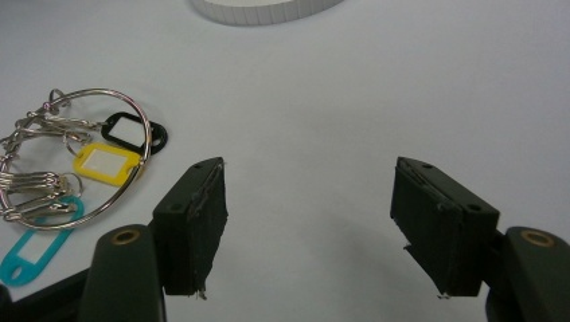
narrower than 1 cm, the yellow tag seen at (106,163)?
Answer: no
Of the black tag seen at (135,133) and the teal tag seen at (34,255), which lies nearer to the camera? Answer in a sentence.
Answer: The teal tag is closer to the camera.
Looking at this photo, what's the depth of the yellow tag seen at (106,163)? Round it. Tell me briefly.
Answer: Estimated at 17 cm.
